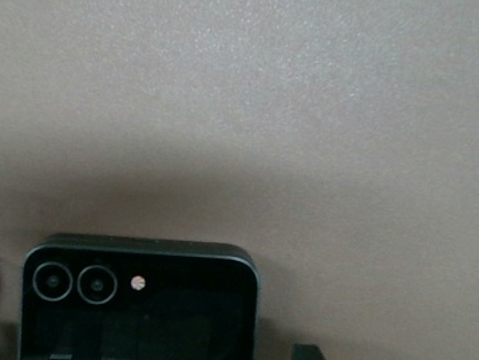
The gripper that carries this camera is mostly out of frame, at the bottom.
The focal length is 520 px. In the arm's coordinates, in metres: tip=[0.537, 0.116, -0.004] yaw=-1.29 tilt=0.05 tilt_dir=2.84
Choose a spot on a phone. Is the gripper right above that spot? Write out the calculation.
Phone: at (138, 327)
Where the gripper would land: (138, 355)
Gap right in the image ≈ 0.002 m
Gap up in the image ≈ 0.014 m
Image right, in the arm's axes = (cos(yaw), sin(yaw)) = (cos(-1.29), sin(-1.29)) = (0.277, -0.961)
Image up, in the arm's axes = (-sin(yaw), cos(yaw)) = (0.961, 0.277)
Move = gap right * image right + gap up * image up = 0.002 * (0.277, -0.961) + 0.014 * (0.961, 0.277) = (0.014, 0.002) m
Target = tip + move = (0.537, 0.116) + (0.014, 0.002) = (0.551, 0.118) m
Length of the move = sqrt(0.014^2 + 0.002^2) = 0.014 m
Lined up (within 0.02 m)? 0.014 < 0.02, so yes
